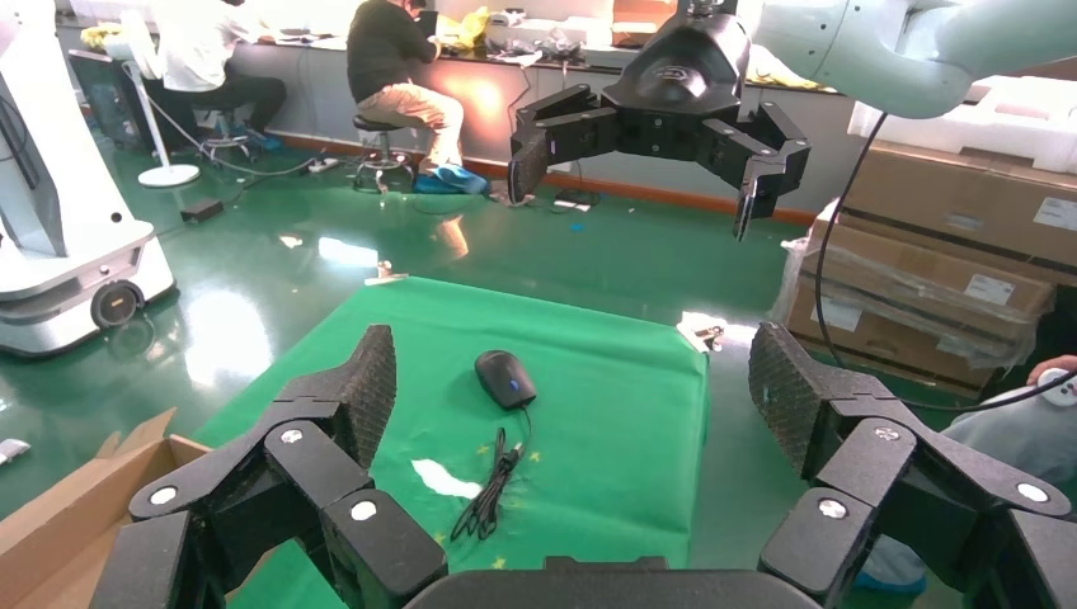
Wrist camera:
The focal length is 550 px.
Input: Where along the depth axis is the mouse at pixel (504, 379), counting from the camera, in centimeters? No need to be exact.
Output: 74 cm.
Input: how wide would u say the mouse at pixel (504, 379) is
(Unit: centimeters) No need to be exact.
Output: 6 cm.
